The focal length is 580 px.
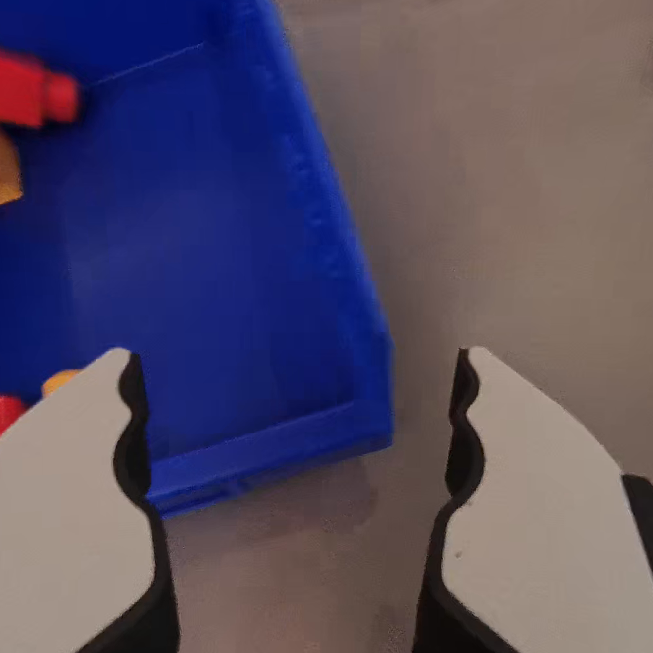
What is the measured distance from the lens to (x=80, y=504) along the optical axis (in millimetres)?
79

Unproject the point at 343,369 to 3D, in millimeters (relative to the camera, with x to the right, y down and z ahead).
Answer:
(7, 23, 274)

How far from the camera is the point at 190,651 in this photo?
0.756ft

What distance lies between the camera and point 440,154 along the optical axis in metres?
0.321

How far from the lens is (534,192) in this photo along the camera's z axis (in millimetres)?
303

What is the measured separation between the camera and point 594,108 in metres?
0.319

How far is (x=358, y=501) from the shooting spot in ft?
0.818

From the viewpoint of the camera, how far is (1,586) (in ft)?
0.218

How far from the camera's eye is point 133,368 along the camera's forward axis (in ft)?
0.375

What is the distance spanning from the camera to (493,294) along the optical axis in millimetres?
283
